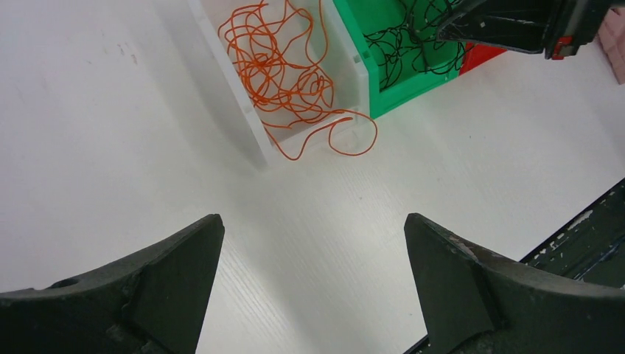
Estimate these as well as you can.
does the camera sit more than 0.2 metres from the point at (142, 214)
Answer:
yes
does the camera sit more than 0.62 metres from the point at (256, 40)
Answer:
no
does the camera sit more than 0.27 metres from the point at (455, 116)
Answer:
yes
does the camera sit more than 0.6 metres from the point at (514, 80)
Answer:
no
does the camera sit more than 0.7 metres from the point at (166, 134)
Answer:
no
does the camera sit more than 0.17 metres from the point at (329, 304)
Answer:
yes
